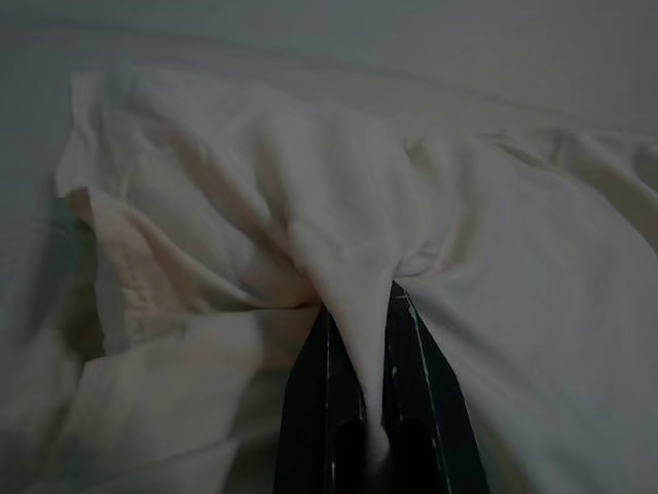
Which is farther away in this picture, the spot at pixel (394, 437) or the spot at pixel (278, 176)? the spot at pixel (278, 176)
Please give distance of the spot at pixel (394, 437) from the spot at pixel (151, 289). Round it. 9 centimeters
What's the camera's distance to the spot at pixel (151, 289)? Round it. 13 centimeters
